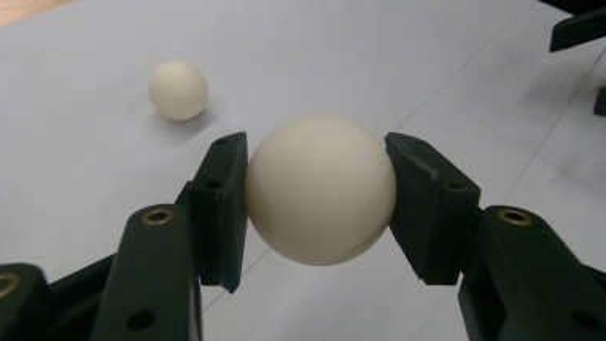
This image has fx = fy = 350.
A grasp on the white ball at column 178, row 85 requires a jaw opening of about 38 millimeters.
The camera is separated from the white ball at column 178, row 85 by 225 millimeters.
